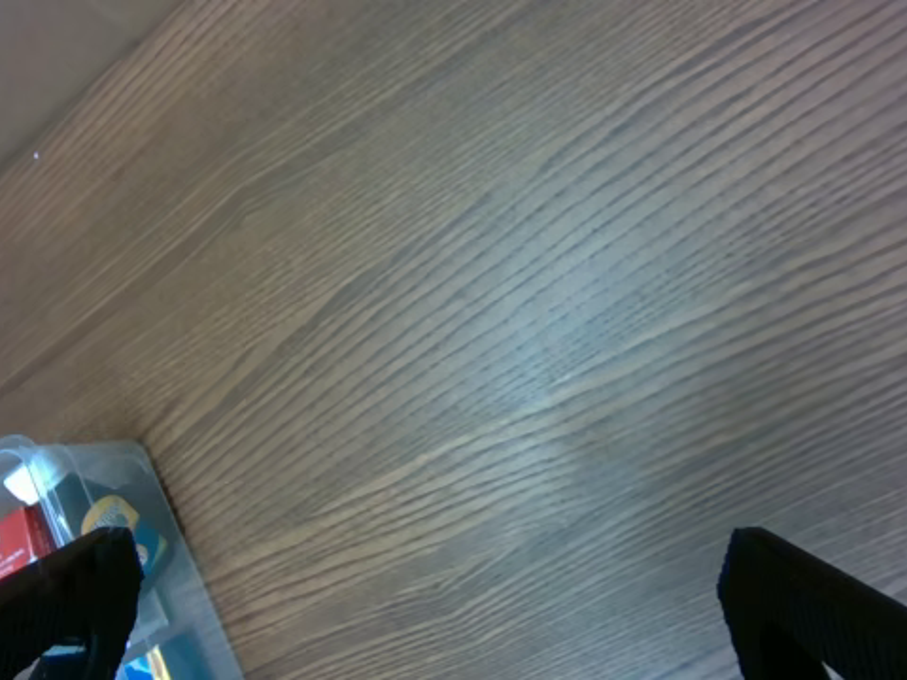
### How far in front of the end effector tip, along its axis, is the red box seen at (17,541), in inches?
8.9 inches

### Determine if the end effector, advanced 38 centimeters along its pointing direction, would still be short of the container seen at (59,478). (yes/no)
No

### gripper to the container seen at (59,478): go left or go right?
Left

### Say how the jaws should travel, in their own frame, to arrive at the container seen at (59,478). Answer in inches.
Left 8.9 inches, down 6.5 inches, forward 9.2 inches

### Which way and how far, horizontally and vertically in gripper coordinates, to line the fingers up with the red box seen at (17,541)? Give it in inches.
Left 10.2 inches, down 8.2 inches

